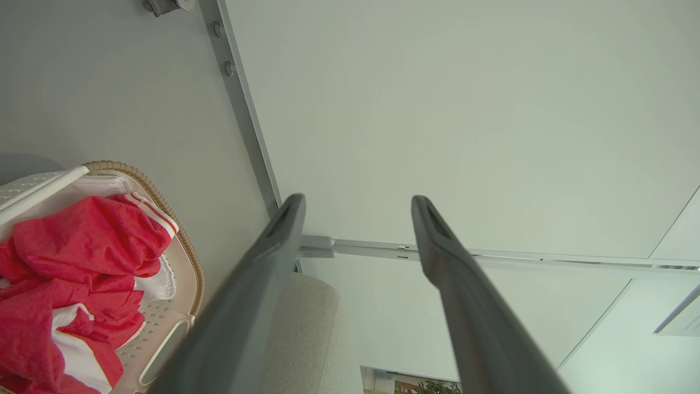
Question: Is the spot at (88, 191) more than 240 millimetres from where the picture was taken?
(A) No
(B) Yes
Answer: B

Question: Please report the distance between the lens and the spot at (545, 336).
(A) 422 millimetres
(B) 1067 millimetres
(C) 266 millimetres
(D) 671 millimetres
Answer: B

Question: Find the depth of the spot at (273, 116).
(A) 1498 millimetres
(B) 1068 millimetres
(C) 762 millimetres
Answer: C

